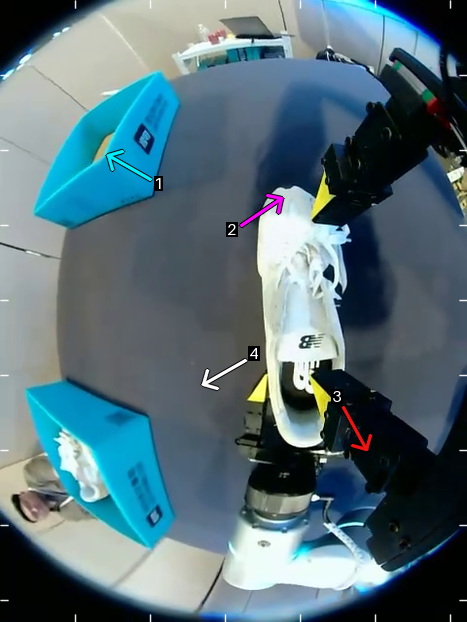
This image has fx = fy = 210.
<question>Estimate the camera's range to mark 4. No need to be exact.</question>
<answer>Approx. 28 cm</answer>
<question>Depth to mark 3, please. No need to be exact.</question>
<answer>Approx. 5 cm</answer>
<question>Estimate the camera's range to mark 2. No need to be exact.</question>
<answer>Approx. 22 cm</answer>
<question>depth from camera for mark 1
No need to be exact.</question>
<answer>Approx. 20 cm</answer>
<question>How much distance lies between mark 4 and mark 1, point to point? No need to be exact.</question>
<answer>Approx. 38 cm</answer>
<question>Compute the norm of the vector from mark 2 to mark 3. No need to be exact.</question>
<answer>Approx. 24 cm</answer>
